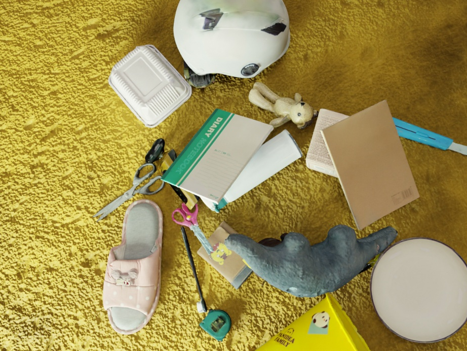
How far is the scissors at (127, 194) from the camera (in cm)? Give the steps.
Edges: (92, 216), (163, 180)
Actual span parallel to the image plane ≈ 17.2 cm
Apparent span = √((163 - 92)² + (216 - 180)²) = 80 px
Focal length ≈ 460 px
Distance from the camera = focal length · actual span / apparent span = 460 · 17.2 / 80 = 98.9 cm
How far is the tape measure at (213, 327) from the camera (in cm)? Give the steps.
Edges: (206, 315), (228, 331)
Actual span parallel to the image plane ≈ 5.5 cm
Apparent span = √((228 - 206)² + (331 - 315)²) = 27 px
Distance from the camera = focal length · actual span / apparent span = 460 · 5.5 / 27 = 93.7 cm
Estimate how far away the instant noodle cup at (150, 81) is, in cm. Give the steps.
Edges: (125, 56), (173, 111)
Actual span parallel to the image plane ≈ 16.5 cm
Apparent span = √((173 - 125)² + (111 - 56)²) = 73 px
Distance from the camera = focal length · actual span / apparent span = 460 · 16.5 / 73 = 104.0 cm
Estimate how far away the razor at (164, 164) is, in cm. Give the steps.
Edges: (151, 147), (199, 199)
Actual span parallel to the image plane ≈ 14.9 cm
Apparent span = √((199 - 151)² + (199 - 147)²) = 71 px
Distance from the camera = focal length · actual span / apparent span = 460 · 14.9 / 71 = 96.5 cm
